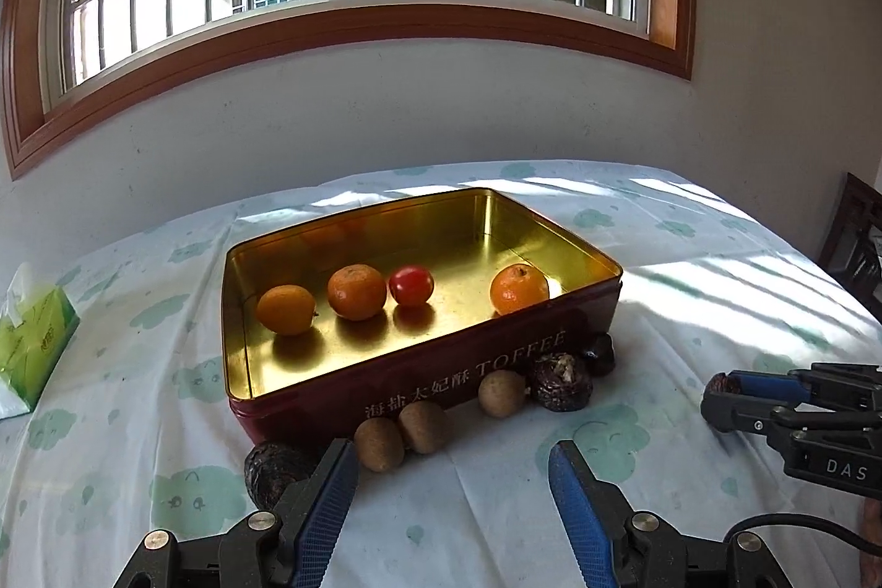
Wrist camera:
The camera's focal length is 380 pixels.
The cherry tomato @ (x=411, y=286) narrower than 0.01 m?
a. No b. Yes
a
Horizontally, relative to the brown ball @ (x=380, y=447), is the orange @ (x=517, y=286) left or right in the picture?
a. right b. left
a
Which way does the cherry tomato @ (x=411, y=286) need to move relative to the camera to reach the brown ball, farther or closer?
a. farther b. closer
b
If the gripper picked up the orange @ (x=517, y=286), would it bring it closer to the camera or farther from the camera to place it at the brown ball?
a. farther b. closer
b
